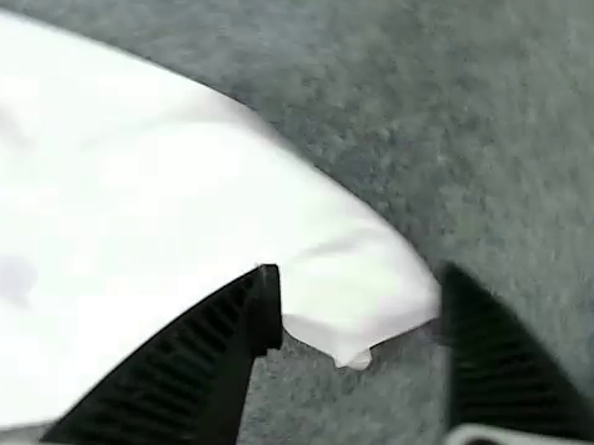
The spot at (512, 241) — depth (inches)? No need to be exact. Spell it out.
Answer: Twelve inches.
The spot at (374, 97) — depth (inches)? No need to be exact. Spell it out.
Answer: Twelve inches.
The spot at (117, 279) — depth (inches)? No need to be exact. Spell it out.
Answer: Eleven inches.
